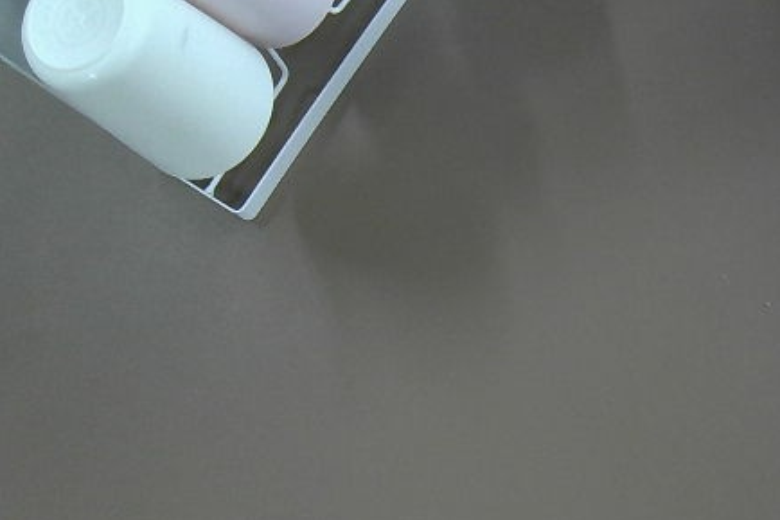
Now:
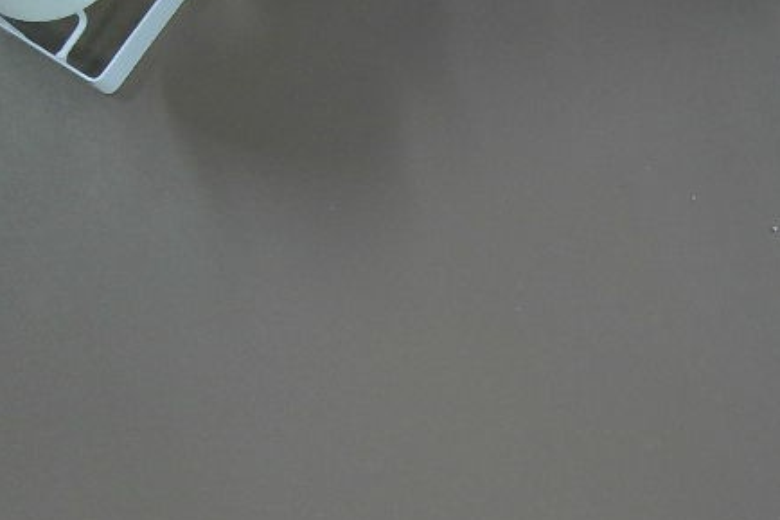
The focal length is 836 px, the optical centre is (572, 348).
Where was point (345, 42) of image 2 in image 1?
[450, 168]
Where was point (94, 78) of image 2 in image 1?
[237, 209]
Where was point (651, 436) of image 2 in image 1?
out of view
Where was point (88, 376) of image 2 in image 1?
[234, 469]
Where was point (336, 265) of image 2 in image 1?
[444, 370]
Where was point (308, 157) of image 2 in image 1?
[418, 273]
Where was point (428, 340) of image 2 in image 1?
[525, 438]
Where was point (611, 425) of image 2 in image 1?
[692, 518]
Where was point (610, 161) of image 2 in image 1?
[689, 270]
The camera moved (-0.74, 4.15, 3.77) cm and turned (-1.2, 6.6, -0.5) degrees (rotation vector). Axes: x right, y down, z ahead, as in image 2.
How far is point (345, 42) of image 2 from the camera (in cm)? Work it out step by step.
In image 1: (450, 168)
Lens distortion: small
Corrected for the turn = (450, 168) rotated by (1.2, -6.6, 0.5) degrees = (350, 144)
Shift in y = 144 − 42 = 102 px
Pixels from centre = 144 − 348 = -204 px
Depth = (focal length × move down − pixels from centre × move ahead) / shift = (836 × 4.15 − (-204) × 3.77) / 102 = (3469.4 − (-769.08)) / 102 = 4238.48 / 102 = 41.6 cm
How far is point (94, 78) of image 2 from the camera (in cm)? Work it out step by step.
In image 1: (237, 209)
Lens distortion: small
Corrected for the turn = (237, 209) rotated by (1.2, -6.6, 0.5) degrees = (119, 179)
Shift in y = 179 − 78 = 101 px
Pixels from centre = 179 − 348 = -169 px
Depth = (focal length × move down − pixels from centre × move ahead) / shift = (836 × 4.15 − (-169) × 3.77) / 101 = (3469.4 − (-637.13)) / 101 = 4106.53 / 101 = 40.7 cm
